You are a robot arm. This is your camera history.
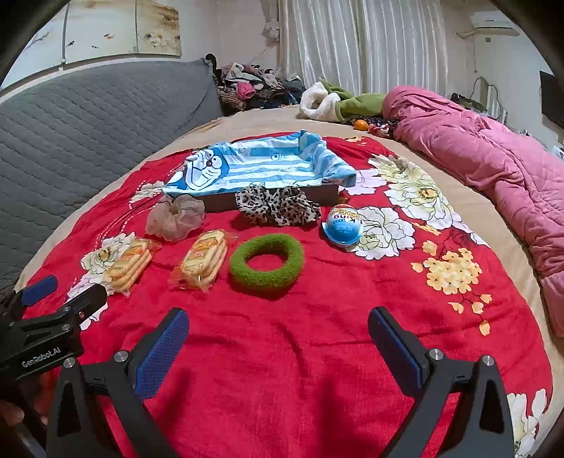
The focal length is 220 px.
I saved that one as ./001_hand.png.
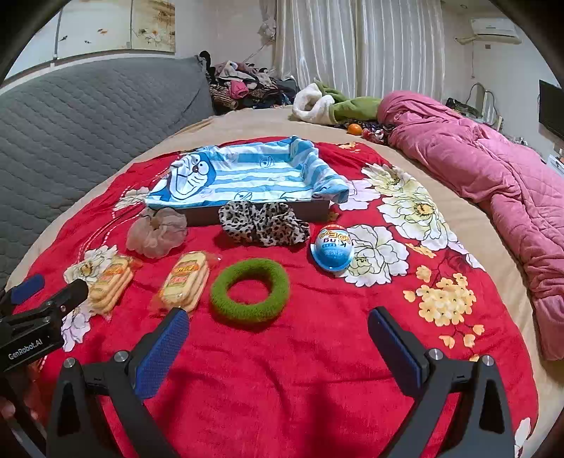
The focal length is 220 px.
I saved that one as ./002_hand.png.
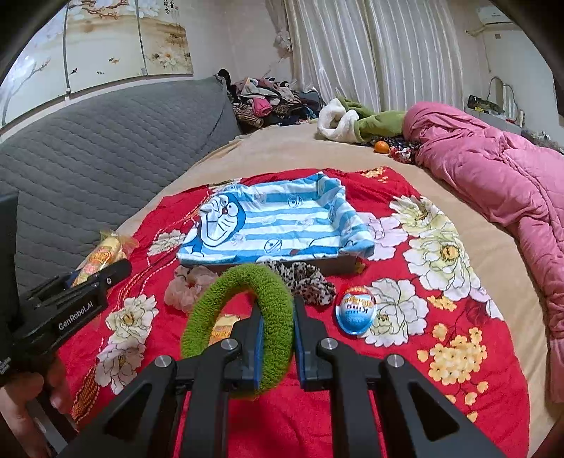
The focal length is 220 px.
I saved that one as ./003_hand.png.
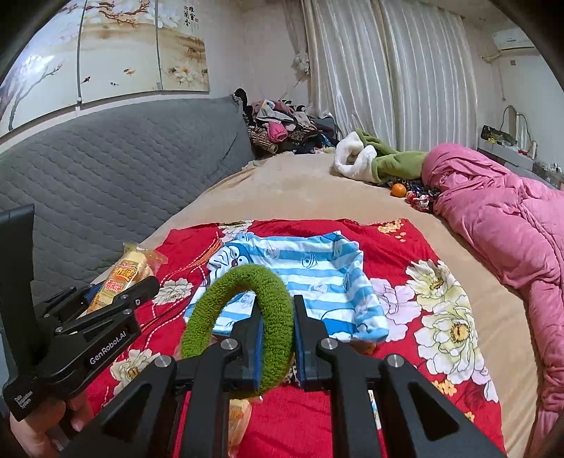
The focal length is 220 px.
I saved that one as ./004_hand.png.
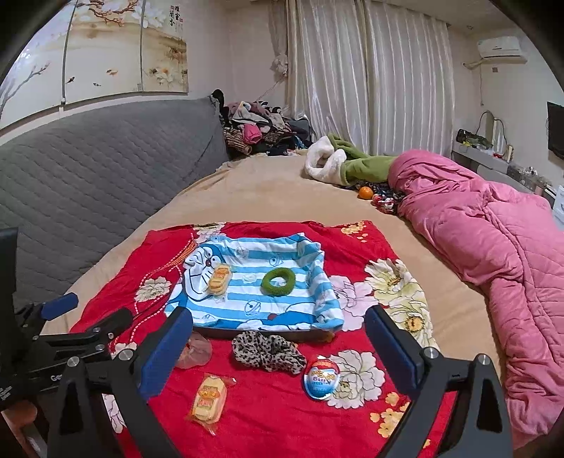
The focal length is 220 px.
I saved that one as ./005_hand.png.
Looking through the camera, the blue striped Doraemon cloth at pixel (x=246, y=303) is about 44.1 cm away.
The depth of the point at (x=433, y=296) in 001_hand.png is 17.8 cm.
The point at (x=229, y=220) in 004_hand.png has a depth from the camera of 73.5 cm.
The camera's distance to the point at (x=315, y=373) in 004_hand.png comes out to 6.4 cm.
